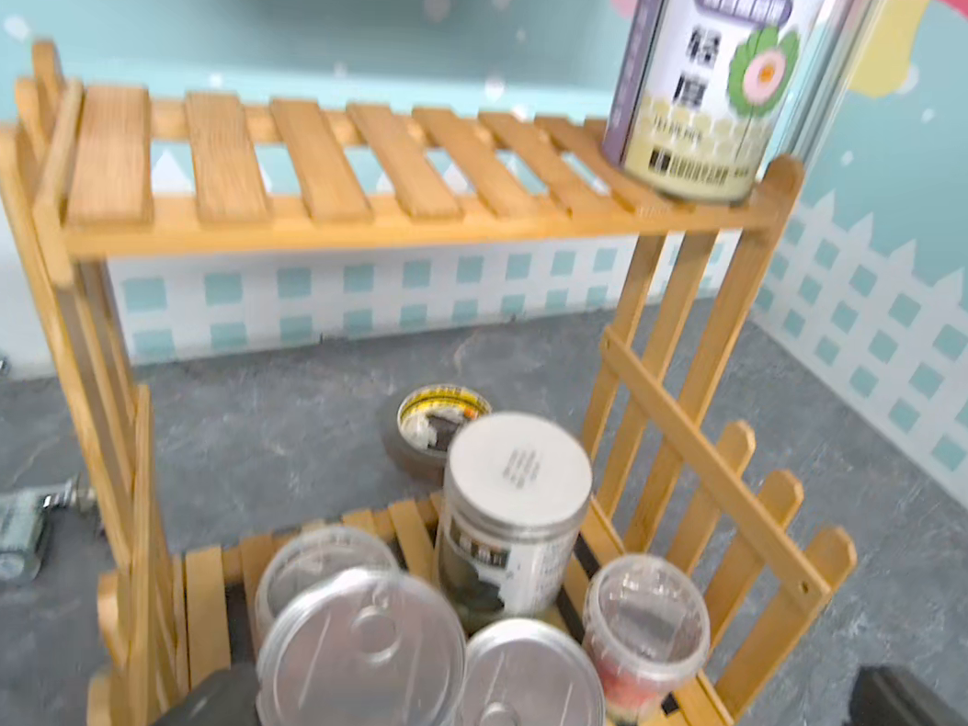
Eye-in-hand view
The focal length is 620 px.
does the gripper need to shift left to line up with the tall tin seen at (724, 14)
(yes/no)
no
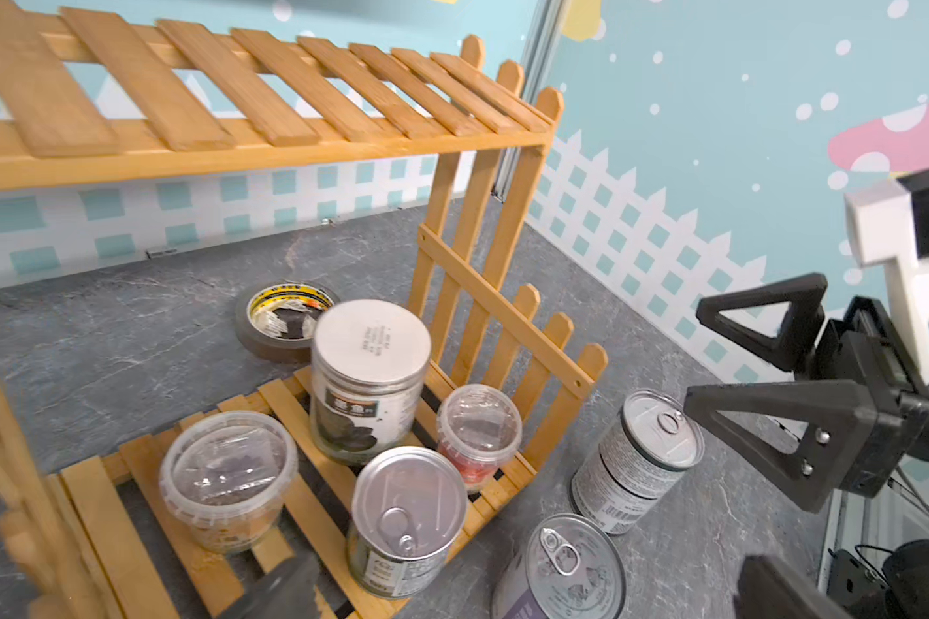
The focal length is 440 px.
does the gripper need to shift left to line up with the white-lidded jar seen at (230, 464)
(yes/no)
yes
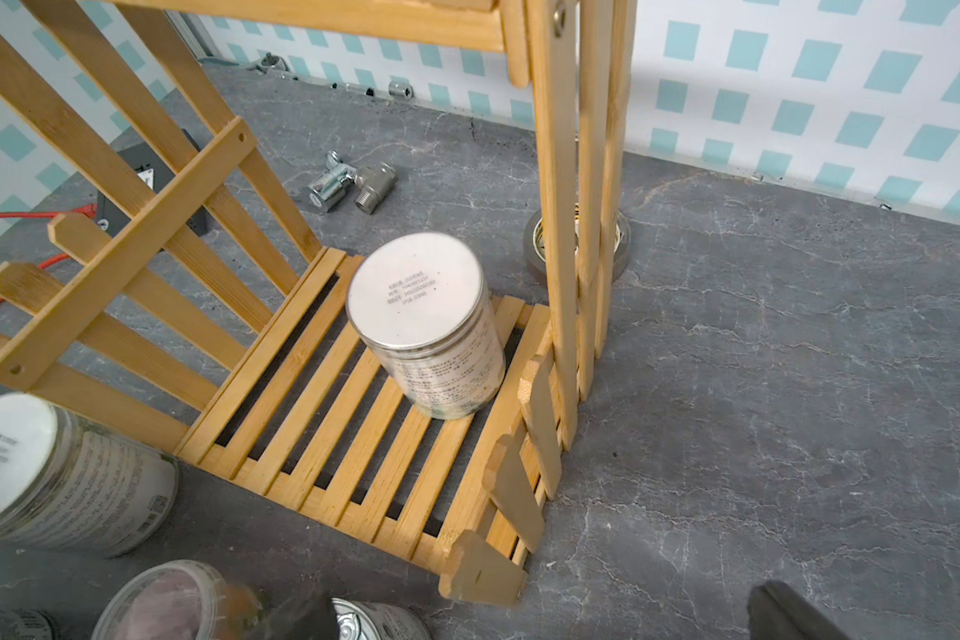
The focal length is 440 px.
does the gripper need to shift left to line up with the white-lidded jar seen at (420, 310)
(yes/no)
yes
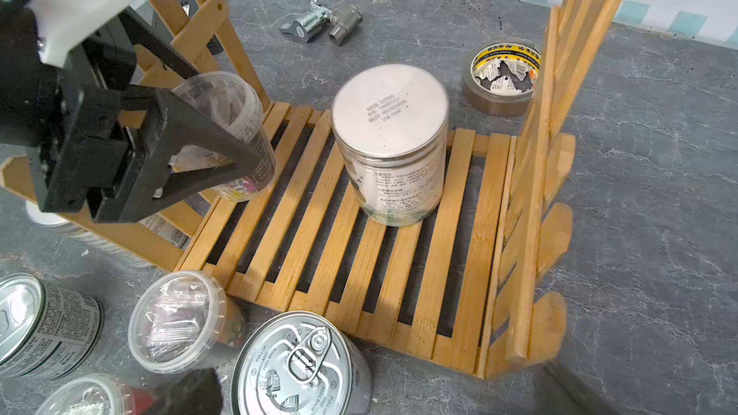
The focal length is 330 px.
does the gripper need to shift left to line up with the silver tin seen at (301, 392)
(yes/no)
yes
